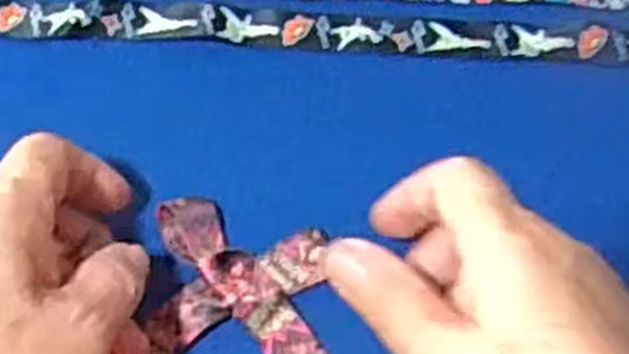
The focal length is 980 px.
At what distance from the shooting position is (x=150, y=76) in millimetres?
435

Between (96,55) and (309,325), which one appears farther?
(96,55)

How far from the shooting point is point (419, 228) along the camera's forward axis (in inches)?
15.23

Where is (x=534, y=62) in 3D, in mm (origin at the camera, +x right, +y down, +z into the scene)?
(97, -51, 452)

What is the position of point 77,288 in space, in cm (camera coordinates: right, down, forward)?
(-8.0, 3.8, 32.4)

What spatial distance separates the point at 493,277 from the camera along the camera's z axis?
0.320 metres

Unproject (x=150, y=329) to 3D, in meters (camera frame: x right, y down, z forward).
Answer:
(-0.065, 0.060, 0.382)

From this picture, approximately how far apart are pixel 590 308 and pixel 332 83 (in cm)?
17.4

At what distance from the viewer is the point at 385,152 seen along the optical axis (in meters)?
0.438

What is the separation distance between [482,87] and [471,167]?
0.323 ft

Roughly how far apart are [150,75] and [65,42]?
1.62 inches

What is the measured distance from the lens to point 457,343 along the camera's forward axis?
12.29 inches

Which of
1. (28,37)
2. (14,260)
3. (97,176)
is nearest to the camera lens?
(14,260)

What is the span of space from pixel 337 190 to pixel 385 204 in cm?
4.4

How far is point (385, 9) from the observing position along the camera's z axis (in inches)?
17.86

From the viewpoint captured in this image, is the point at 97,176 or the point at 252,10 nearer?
the point at 97,176

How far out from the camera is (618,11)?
463mm

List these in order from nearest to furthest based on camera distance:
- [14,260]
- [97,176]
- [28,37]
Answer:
[14,260], [97,176], [28,37]

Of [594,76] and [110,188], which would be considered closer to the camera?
[110,188]

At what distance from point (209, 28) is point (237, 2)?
0.061 feet

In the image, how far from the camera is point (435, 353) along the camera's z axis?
1.034ft

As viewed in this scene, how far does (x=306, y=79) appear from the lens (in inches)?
17.35
